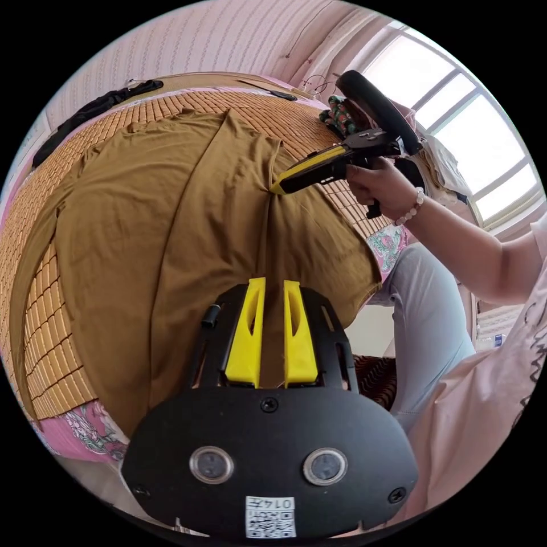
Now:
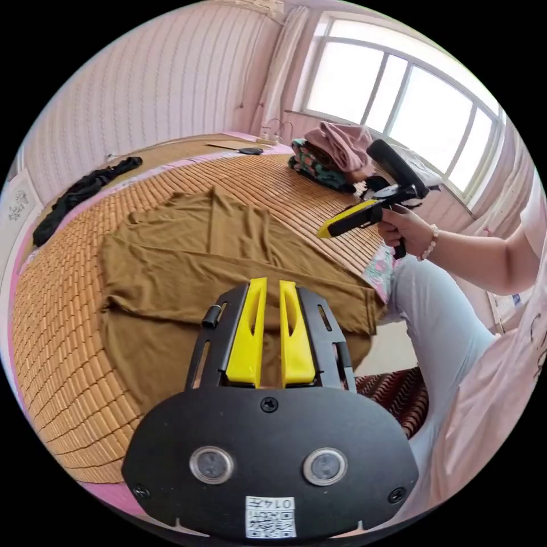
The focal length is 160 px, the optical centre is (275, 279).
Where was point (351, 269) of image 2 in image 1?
[356, 228]
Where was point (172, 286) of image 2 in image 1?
[145, 190]
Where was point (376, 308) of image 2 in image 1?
[371, 281]
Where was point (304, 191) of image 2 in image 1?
[328, 143]
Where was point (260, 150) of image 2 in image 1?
[293, 97]
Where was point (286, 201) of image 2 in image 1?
[305, 143]
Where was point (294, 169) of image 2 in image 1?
[325, 123]
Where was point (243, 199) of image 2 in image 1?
[257, 127]
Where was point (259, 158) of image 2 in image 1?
[290, 103]
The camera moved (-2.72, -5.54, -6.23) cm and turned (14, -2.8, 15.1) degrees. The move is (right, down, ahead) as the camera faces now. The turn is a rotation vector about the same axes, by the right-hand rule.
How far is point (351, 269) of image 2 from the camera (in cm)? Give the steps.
Match in image 1: (356, 228)
Lens distortion: too large to triangulate
Depth by eye ≈ 43.4 cm
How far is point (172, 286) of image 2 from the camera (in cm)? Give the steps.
Match in image 1: (145, 190)
Lens distortion: too large to triangulate
Depth by eye ≈ 29.9 cm
